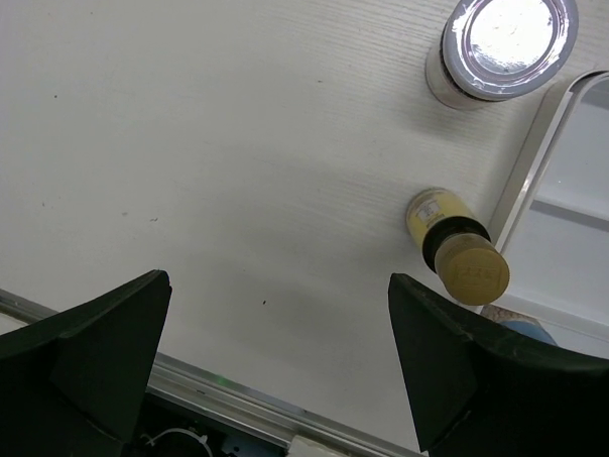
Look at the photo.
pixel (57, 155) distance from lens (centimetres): 37.3
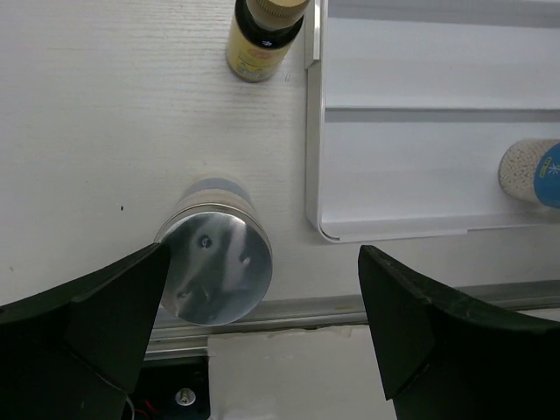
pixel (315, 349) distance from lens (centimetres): 34.3
